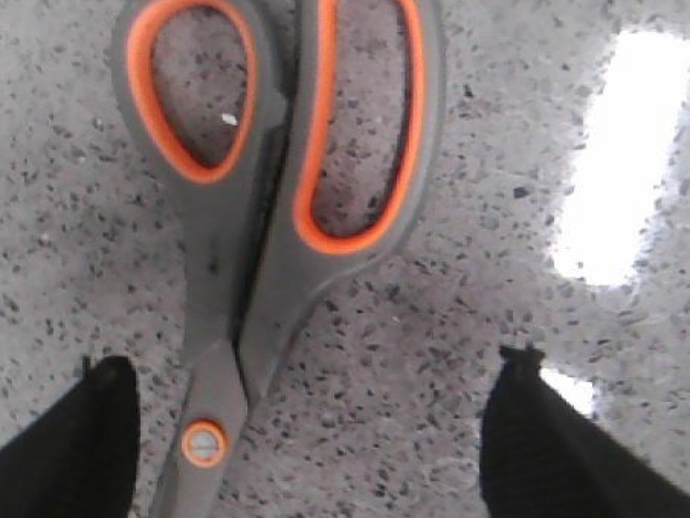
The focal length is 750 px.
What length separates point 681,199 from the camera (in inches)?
6.83

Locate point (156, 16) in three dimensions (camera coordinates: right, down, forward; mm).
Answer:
(-45, -57, 173)

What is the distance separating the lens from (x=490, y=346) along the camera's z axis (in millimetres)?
184

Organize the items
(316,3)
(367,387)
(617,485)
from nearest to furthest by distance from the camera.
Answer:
(617,485) < (316,3) < (367,387)

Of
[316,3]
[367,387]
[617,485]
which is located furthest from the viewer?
[367,387]

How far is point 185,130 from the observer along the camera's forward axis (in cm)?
18.5

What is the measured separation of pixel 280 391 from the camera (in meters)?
0.192

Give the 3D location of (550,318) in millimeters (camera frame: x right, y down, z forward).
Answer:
(48, 14, 181)

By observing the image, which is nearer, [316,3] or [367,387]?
[316,3]

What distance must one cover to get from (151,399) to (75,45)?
0.302 ft

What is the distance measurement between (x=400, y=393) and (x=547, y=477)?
94 mm

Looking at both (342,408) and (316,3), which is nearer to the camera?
(316,3)

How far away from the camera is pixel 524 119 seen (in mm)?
175

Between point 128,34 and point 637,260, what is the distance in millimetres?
129

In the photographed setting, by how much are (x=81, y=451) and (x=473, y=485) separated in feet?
0.403

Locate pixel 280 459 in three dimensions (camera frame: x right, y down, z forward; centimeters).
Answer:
(-1.6, 5.0, 19.4)

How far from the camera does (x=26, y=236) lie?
19.2cm

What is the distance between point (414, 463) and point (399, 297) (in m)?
0.041

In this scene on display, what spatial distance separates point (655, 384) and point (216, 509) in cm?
11.2

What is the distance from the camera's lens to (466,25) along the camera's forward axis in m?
0.173

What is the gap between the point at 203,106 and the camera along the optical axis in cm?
18.3

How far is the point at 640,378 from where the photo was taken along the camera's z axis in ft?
0.594

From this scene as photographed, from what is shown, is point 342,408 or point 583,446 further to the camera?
point 342,408
